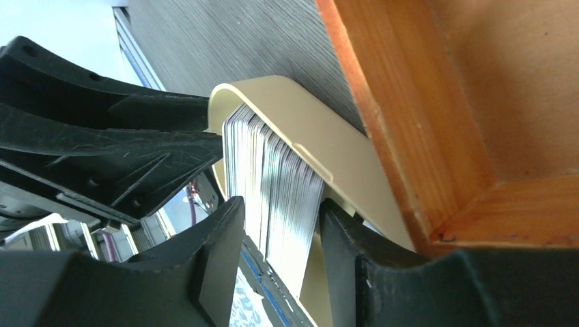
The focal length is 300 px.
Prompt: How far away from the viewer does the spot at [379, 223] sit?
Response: 9.9 cm.

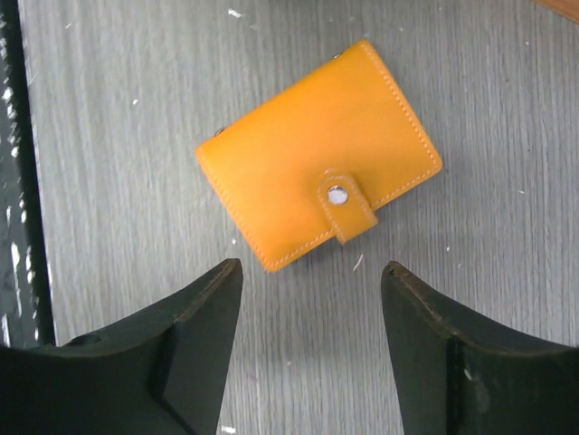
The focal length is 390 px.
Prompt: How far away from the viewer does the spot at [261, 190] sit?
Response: 19.6 cm.

